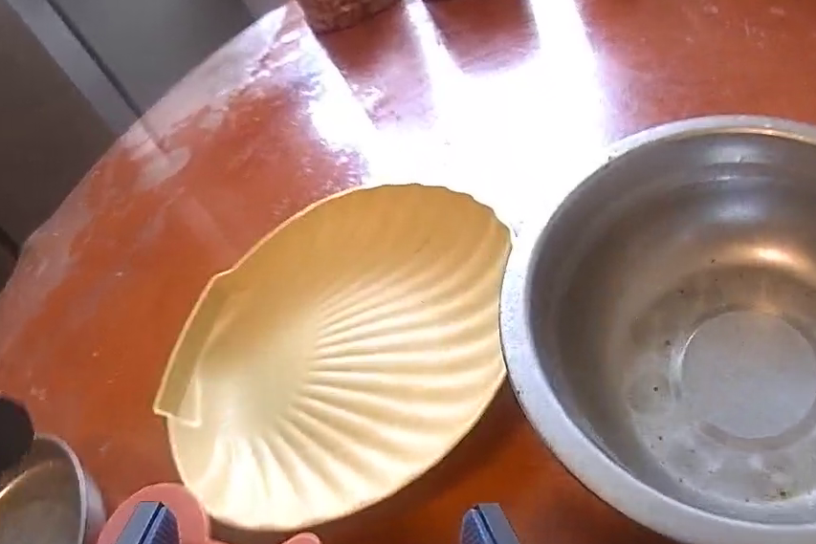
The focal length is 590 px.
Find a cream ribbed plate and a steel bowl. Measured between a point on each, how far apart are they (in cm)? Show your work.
Cream ribbed plate: pixel (327, 367), depth: about 22.6 cm
Steel bowl: pixel (753, 337), depth: about 15.2 cm
Difference across the image: about 13.6 cm
Depth difference = 22.6 - 15.2 = 7.4 cm
Total distance = sqrt(difference across the image^2 + depth difference^2) = sqrt(13.6^2 + 7.4^2) = 15.5 cm
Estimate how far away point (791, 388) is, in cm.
13.6
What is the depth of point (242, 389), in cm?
23.6
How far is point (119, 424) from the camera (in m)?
0.276
